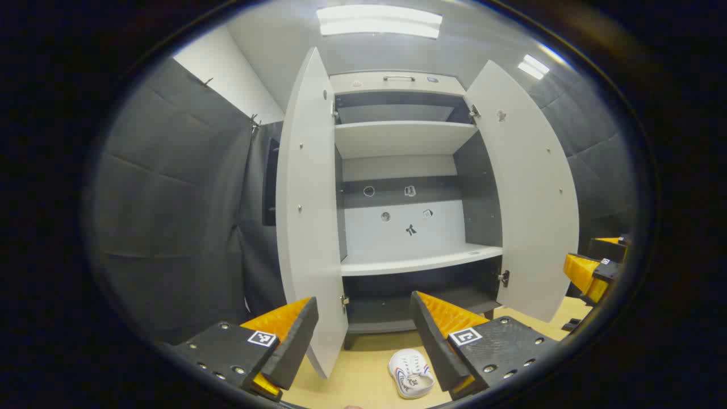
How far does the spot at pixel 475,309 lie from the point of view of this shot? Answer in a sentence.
It's about 405 millimeters away.
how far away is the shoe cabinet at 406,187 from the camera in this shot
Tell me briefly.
Maybe 797 millimeters.
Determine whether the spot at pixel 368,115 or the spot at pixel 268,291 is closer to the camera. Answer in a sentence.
The spot at pixel 368,115 is closer to the camera.
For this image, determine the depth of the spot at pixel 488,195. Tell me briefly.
About 543 millimeters from the camera.
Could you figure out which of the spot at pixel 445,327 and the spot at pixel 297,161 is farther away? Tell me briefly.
The spot at pixel 297,161, I'd say.
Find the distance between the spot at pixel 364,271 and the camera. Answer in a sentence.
The spot at pixel 364,271 sits about 459 millimeters away.
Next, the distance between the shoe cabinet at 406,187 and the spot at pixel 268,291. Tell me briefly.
Roughly 1099 millimeters in a straight line.
